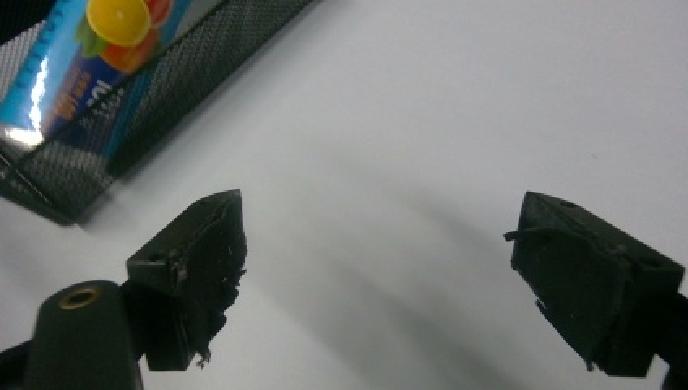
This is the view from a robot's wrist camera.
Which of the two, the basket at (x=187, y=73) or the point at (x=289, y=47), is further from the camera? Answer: point at (x=289, y=47)
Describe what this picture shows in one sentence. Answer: Two dark gripper fingers with ragged inner edges are open above a plain white surface, with a black mesh container holding a colorful fruit-printed package in the upper left corner.
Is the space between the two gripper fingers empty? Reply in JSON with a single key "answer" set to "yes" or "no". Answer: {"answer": "yes"}
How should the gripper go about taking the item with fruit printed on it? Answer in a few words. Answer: Grip gently and lift it straight up.
